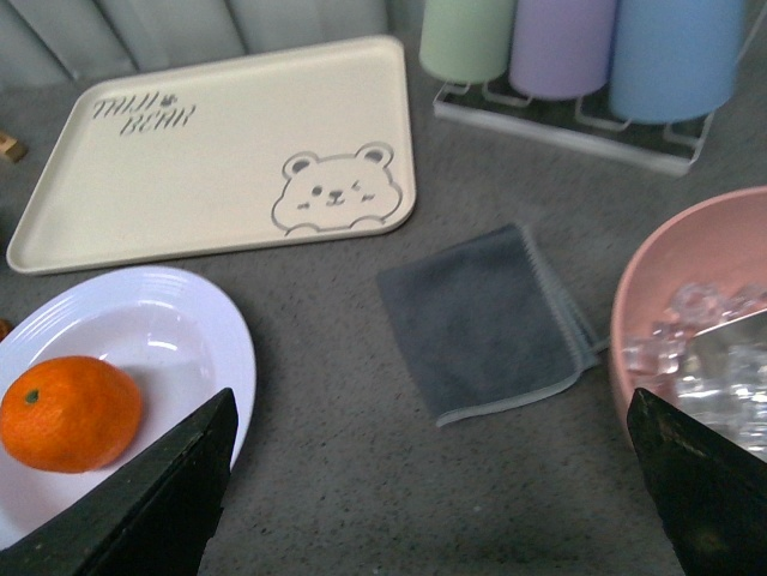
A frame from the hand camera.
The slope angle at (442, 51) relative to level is 83°.
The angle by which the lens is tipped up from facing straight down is 33°.
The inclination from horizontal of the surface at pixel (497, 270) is 7°.
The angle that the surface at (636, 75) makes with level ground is 85°.
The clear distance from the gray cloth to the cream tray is 1.4 inches.
